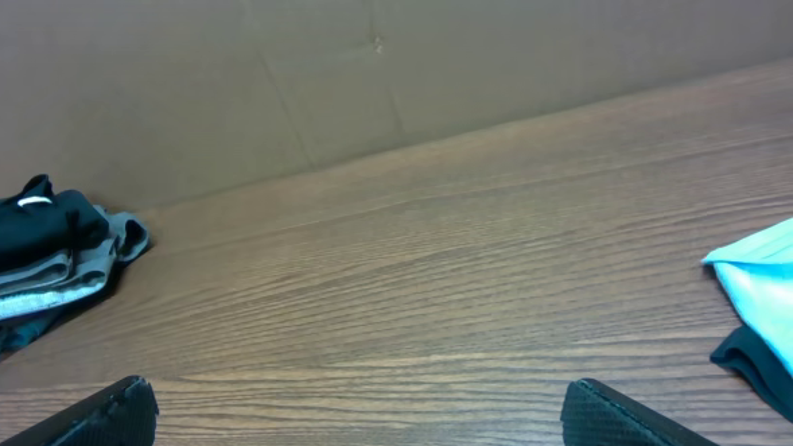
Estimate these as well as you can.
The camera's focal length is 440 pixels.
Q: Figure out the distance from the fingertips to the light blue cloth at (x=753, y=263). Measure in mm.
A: Around 300 millimetres.
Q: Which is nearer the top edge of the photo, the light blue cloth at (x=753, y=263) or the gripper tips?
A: The light blue cloth at (x=753, y=263).
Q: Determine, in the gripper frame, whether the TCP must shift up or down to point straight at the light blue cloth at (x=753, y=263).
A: Down.
